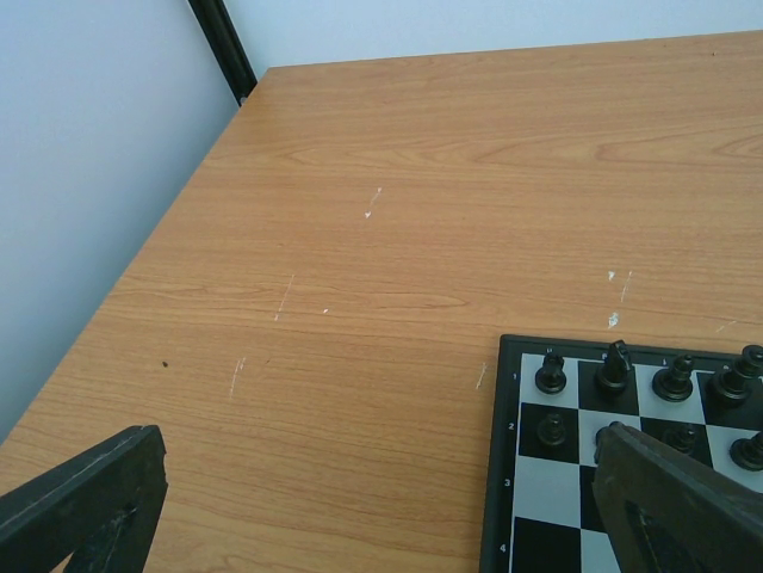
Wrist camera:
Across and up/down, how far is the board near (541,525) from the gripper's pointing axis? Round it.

8 cm right, 13 cm down

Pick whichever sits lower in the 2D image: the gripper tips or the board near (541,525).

the board near (541,525)

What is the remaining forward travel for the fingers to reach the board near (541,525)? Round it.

9 cm

